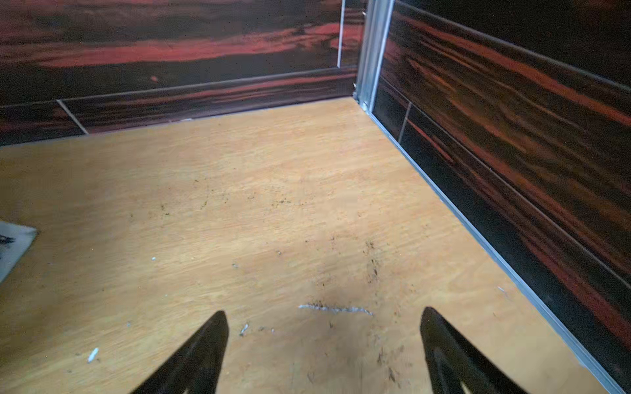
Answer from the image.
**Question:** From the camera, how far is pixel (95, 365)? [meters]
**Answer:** 0.17 m

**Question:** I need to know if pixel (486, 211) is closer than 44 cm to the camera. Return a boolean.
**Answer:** True

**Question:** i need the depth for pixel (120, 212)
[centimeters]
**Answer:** 26 cm

